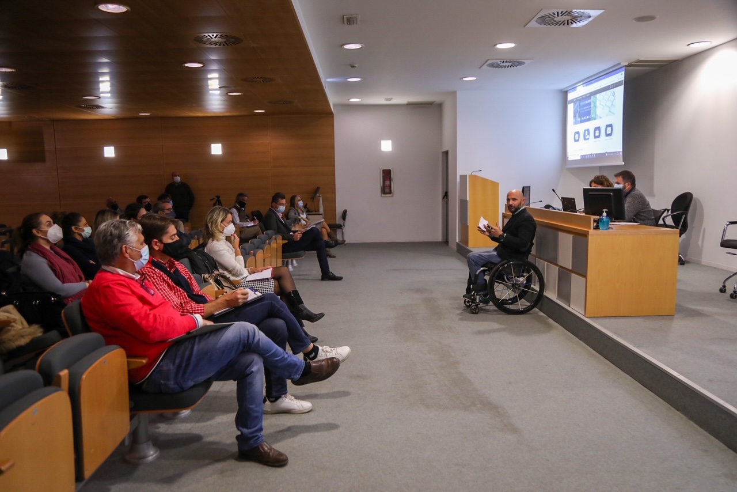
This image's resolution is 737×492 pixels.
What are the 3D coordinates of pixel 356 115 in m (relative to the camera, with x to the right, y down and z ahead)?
(-0.28, -2.94, 12.40)

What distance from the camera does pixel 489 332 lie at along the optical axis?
5.01 meters

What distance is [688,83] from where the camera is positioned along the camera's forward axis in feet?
26.3

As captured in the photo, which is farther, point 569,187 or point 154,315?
point 569,187

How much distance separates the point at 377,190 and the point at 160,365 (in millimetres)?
10360

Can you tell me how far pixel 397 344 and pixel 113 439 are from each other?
273 cm

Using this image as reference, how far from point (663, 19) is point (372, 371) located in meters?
5.07

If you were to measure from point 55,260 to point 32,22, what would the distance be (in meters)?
2.34

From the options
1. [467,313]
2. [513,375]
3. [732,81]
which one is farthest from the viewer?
[732,81]

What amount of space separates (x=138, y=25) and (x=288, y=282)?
270 centimetres

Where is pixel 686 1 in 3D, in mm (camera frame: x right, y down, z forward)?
(3126, -2402, 5406)

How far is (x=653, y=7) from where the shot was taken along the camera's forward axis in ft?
18.4

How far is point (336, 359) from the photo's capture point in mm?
3328

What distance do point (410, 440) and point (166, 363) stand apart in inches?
52.1

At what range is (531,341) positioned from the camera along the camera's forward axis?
4.69 m

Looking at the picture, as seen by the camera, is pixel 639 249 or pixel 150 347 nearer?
pixel 150 347

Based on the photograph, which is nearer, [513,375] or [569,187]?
[513,375]

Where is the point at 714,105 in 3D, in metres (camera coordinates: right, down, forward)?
(4.68, -1.90, 7.44)

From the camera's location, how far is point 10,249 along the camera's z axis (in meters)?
7.35

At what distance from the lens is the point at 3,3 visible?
4.30 metres

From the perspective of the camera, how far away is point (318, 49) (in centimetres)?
713

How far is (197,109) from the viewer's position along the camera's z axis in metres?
10.9

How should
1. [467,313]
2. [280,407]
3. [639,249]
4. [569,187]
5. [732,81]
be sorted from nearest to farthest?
[280,407], [639,249], [467,313], [732,81], [569,187]
